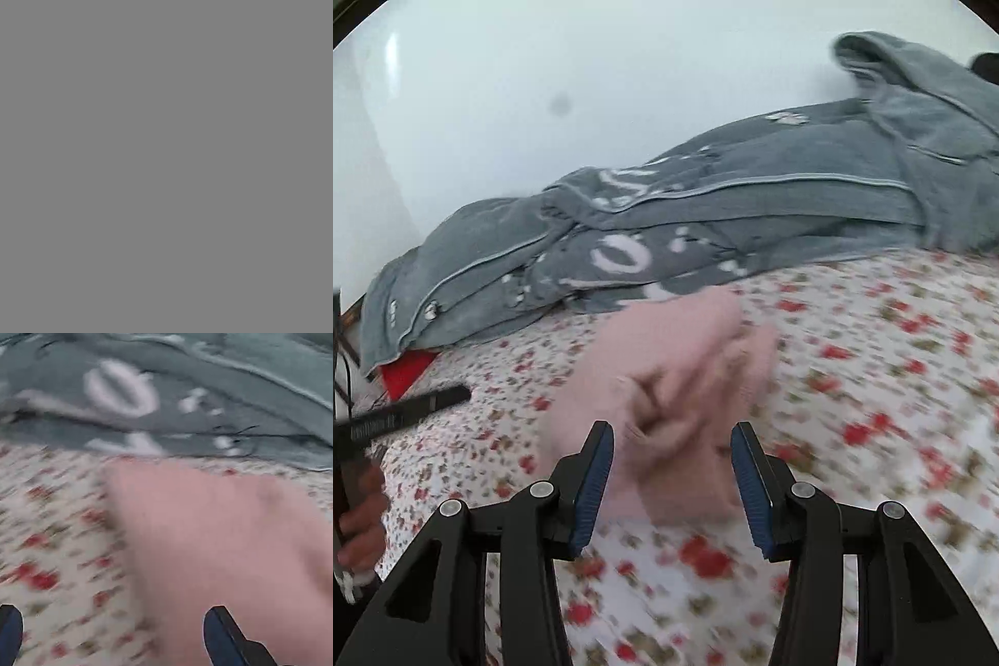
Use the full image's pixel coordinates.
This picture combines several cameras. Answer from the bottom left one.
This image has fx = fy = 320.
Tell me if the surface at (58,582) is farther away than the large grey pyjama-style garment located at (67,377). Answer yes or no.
No
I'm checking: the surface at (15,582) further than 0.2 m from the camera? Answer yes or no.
Yes
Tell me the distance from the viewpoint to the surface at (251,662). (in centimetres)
8.3 cm
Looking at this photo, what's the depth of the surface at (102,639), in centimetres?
22.3 cm
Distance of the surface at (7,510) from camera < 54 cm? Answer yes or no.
Yes
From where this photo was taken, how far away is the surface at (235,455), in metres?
0.467 m
